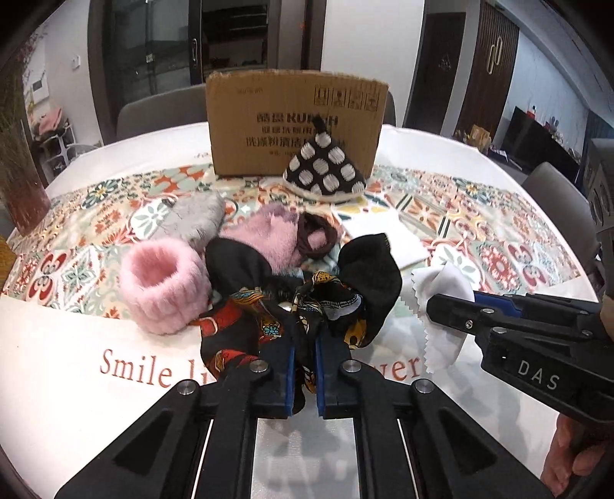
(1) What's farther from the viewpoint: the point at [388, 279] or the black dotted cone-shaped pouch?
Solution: black dotted cone-shaped pouch
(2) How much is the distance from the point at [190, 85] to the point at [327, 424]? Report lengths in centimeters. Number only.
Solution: 173
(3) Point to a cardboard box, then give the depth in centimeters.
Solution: [296, 123], 26 cm
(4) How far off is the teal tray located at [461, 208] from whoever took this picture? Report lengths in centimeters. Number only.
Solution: no teal tray in this image
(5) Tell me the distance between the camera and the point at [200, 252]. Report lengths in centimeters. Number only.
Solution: 21
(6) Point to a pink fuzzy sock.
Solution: [265, 242]
